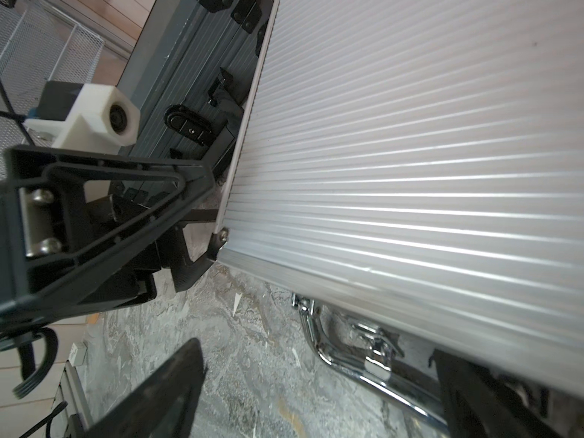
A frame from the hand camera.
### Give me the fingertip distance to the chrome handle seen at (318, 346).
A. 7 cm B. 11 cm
A.

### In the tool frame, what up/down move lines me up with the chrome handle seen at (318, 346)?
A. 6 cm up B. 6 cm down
B.

